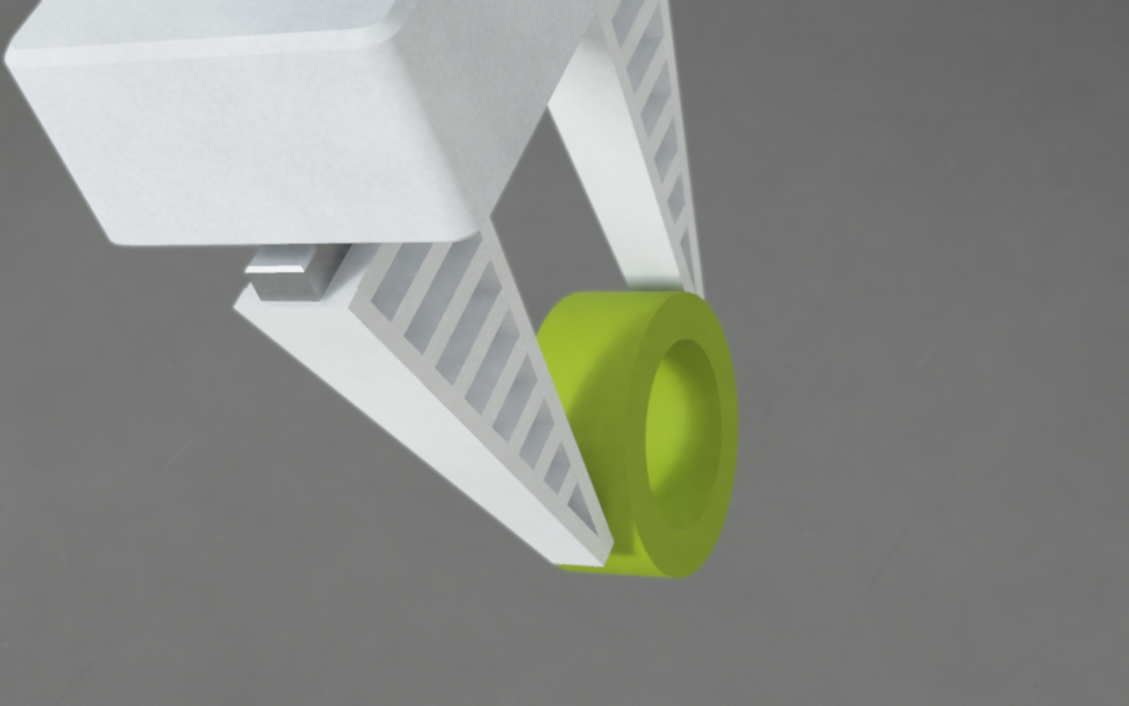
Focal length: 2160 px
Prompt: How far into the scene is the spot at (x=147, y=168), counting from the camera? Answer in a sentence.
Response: The camera sees the spot at (x=147, y=168) at a depth of 26.5 cm.

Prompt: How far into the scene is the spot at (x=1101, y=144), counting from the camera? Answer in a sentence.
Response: The camera sees the spot at (x=1101, y=144) at a depth of 68.7 cm.

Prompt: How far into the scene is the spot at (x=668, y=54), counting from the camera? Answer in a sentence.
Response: The camera sees the spot at (x=668, y=54) at a depth of 35.7 cm.

